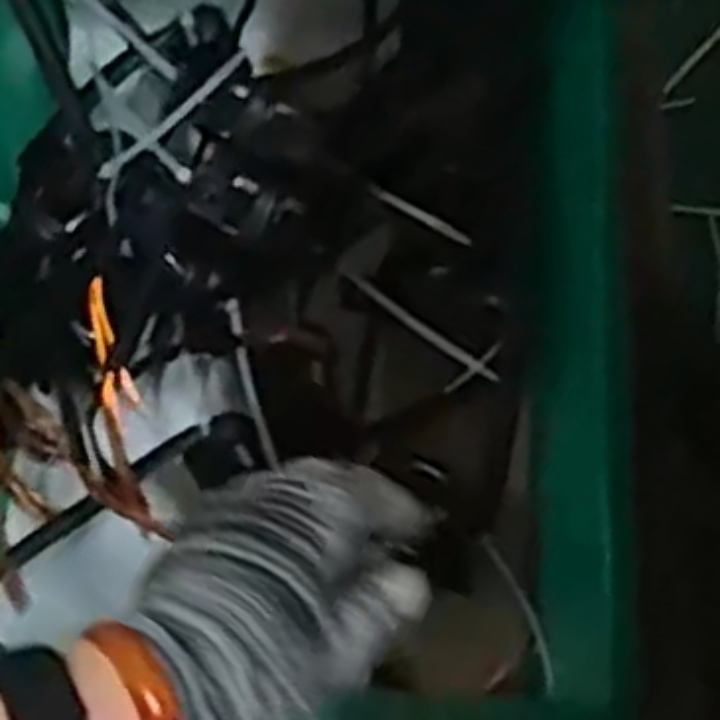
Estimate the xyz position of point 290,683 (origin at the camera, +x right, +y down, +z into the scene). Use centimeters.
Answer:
(-2.3, 10.6, 42.3)

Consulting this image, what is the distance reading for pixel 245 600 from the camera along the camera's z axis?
17.03 inches

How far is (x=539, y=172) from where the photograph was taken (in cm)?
80.3

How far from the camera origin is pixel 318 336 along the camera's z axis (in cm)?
82.5

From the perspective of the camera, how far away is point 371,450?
85.1 cm

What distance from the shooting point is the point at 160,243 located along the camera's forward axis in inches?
29.95

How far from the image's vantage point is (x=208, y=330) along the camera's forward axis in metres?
0.816

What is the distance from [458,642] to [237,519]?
0.361 metres

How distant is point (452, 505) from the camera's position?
2.628 ft

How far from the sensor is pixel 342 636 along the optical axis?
440 millimetres

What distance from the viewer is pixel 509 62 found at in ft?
2.641

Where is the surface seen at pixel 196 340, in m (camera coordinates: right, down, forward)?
(-0.106, -0.013, 0.816)

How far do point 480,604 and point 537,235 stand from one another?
0.230 metres

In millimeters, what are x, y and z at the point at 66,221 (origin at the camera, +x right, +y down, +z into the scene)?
(-179, -84, 767)

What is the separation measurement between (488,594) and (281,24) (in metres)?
0.429

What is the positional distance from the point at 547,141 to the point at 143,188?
25.5cm
